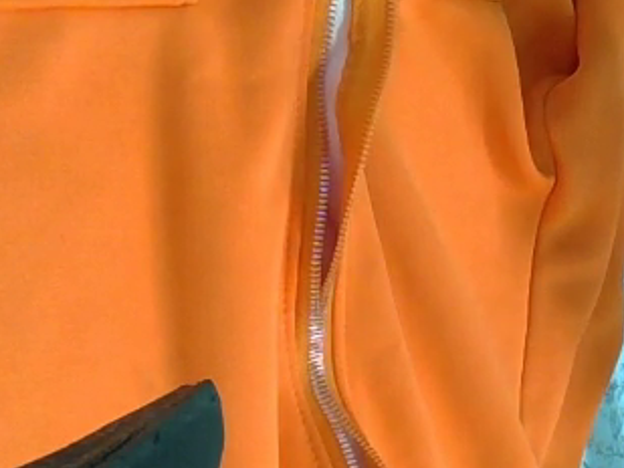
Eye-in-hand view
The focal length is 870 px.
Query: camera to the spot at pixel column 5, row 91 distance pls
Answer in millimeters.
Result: approximately 271 mm
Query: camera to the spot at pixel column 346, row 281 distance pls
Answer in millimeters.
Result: approximately 355 mm
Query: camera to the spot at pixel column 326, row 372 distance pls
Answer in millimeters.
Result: approximately 354 mm
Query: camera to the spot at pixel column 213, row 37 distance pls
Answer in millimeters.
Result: approximately 313 mm
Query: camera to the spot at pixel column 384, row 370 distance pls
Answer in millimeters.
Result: approximately 373 mm
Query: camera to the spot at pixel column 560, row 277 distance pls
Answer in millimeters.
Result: approximately 475 mm
